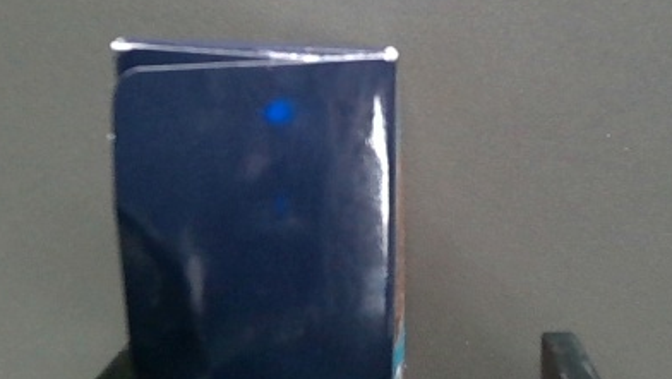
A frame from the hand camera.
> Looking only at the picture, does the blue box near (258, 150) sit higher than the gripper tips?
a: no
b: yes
b
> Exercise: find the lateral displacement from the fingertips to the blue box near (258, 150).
left 0.9 cm
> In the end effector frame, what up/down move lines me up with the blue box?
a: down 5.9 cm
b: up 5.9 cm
b
